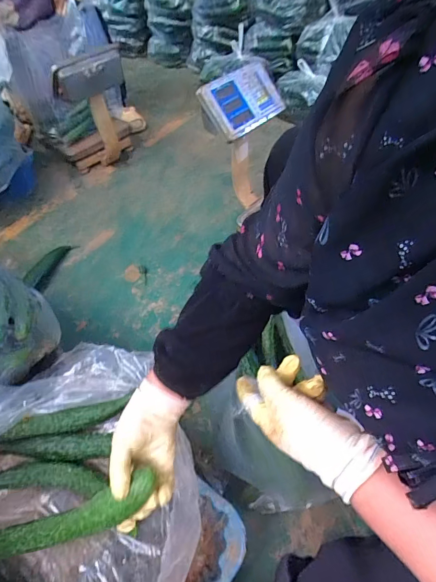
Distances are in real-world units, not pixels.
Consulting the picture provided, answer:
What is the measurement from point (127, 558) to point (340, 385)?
420 mm

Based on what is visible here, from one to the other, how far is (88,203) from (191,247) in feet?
1.501

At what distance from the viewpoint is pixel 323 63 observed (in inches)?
64.78

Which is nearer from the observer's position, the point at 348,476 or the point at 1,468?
the point at 348,476

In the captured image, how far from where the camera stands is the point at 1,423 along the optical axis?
1.802 feet

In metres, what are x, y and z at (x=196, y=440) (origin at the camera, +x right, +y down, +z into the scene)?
(-0.045, 0.315, 0.760)

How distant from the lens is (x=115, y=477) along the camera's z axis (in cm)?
41.6

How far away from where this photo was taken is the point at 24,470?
21.92 inches

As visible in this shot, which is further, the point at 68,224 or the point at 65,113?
the point at 65,113

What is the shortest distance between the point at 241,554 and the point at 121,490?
0.206 meters

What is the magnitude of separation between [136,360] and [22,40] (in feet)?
3.842

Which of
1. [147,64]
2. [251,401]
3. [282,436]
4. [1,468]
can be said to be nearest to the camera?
[282,436]

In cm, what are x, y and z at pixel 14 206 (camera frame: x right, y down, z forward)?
(-76.3, -31.6, 135.5)

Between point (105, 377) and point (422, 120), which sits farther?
point (105, 377)

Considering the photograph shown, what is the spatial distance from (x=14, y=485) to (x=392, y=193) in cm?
64.4

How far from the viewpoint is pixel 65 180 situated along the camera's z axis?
1.442 m

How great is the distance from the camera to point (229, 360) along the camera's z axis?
0.442 m

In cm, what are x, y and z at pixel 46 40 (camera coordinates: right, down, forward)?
(-60.0, -87.5, 126.4)

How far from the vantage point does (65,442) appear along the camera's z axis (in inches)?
22.68

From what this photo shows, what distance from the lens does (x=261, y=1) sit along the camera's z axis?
1.831 metres

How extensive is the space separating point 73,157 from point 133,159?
238mm

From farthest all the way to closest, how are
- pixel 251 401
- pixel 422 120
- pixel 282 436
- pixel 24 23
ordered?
pixel 24 23, pixel 251 401, pixel 282 436, pixel 422 120

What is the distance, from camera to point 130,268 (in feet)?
3.546
